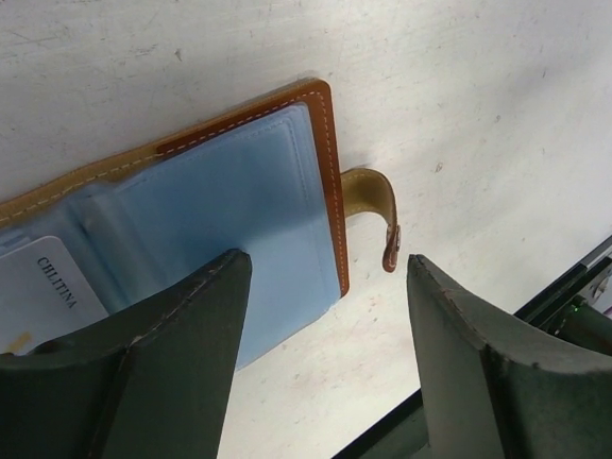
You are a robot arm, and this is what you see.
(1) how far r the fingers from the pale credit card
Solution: The gap is 8.2 centimeters.
